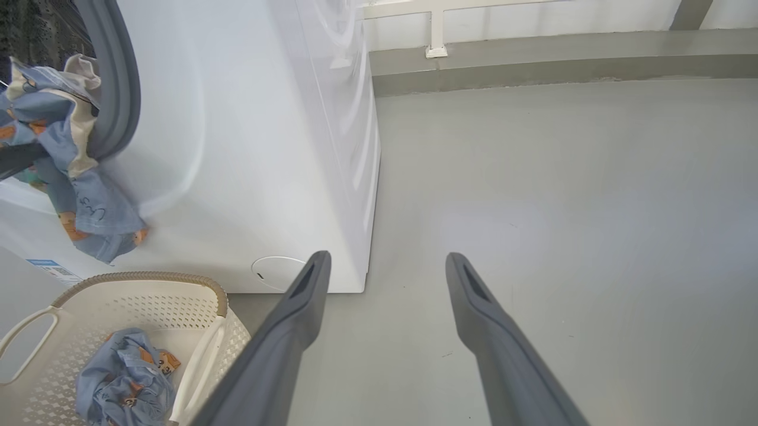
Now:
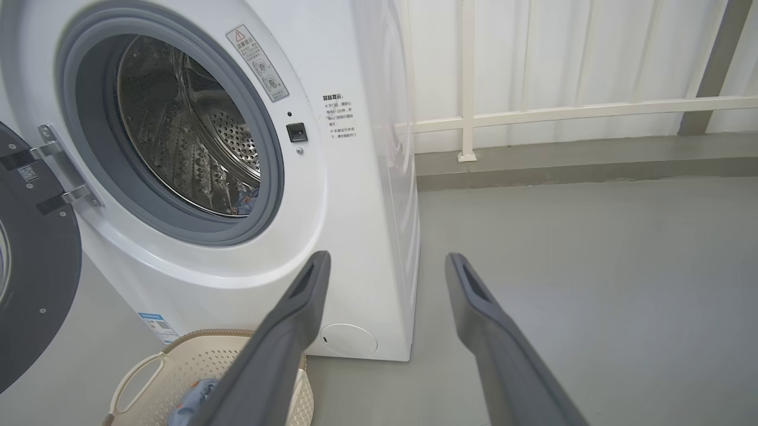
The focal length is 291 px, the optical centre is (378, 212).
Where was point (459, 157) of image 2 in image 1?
[427, 52]
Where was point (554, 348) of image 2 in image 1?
[525, 267]
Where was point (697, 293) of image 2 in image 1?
[679, 202]
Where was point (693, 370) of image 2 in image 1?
[672, 285]
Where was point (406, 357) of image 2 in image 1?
[360, 288]
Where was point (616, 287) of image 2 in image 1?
[594, 198]
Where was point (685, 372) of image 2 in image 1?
[664, 287]
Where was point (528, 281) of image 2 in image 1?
[500, 195]
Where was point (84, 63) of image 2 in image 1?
out of view
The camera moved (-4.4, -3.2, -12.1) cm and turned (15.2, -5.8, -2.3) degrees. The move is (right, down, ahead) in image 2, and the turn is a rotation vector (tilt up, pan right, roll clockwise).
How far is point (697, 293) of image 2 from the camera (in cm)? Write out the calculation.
Match in image 1: (679, 202)
Lens distortion: too large to triangulate
Depth: about 58.3 cm
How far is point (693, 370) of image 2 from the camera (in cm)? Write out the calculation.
Match in image 1: (672, 285)
Lens distortion: too large to triangulate
Depth: about 46.3 cm
